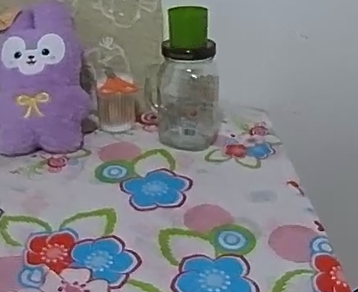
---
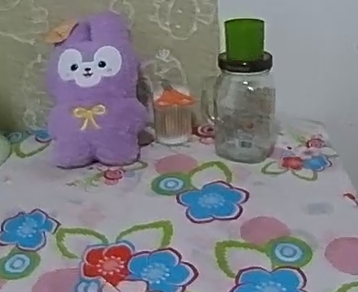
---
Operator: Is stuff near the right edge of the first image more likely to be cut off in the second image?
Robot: yes
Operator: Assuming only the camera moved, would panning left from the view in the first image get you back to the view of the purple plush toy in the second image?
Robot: yes
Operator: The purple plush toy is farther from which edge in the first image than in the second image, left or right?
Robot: right
